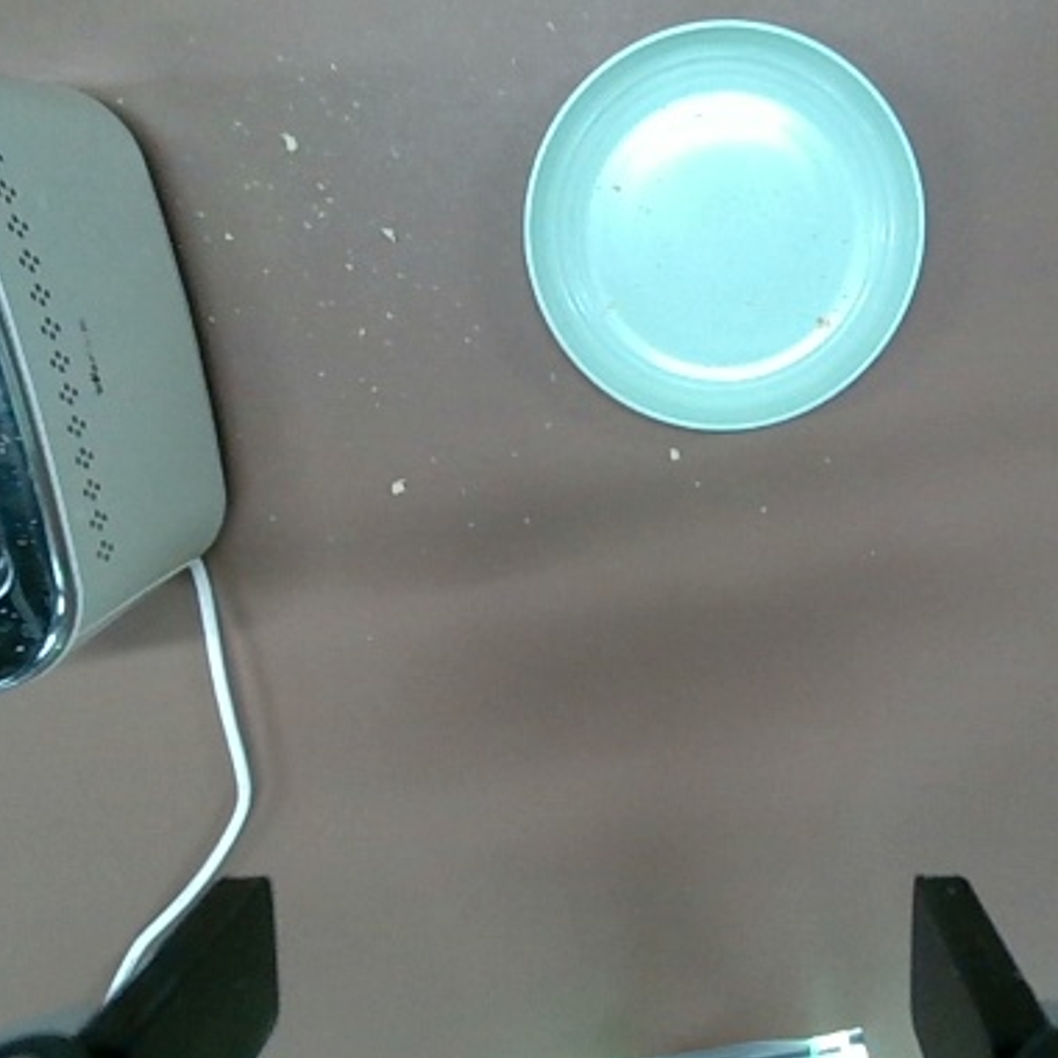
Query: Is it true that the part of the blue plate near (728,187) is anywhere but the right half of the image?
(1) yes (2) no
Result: 2
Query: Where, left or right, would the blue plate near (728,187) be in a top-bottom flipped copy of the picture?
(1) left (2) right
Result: 2
